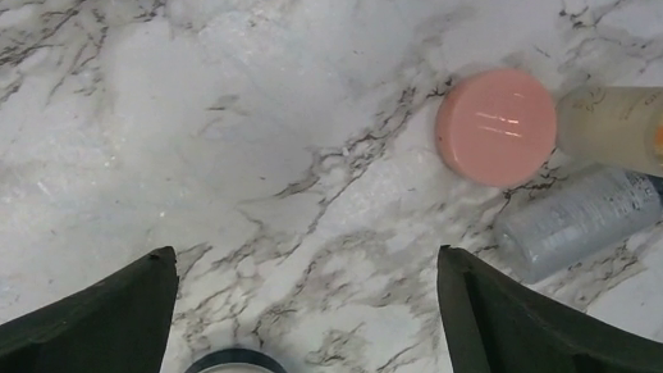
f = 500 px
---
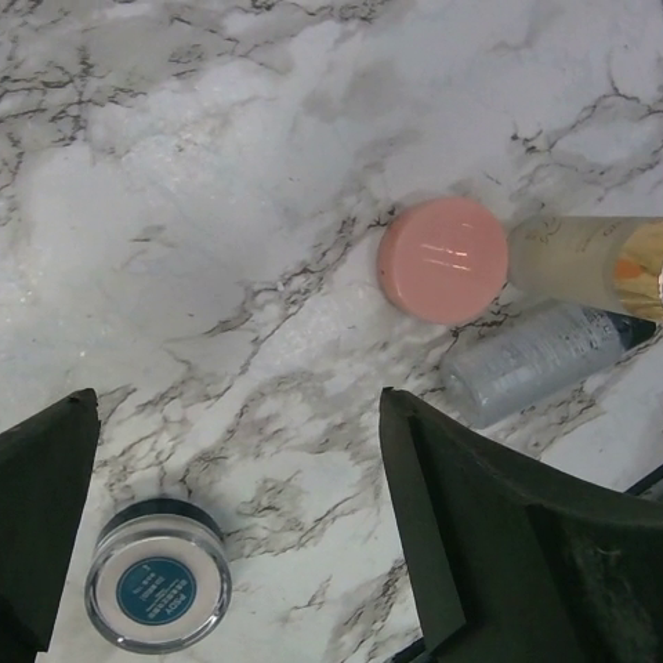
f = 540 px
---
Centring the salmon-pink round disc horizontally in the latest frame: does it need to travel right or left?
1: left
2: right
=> 1: left
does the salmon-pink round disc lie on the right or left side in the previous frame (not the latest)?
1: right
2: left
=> 1: right
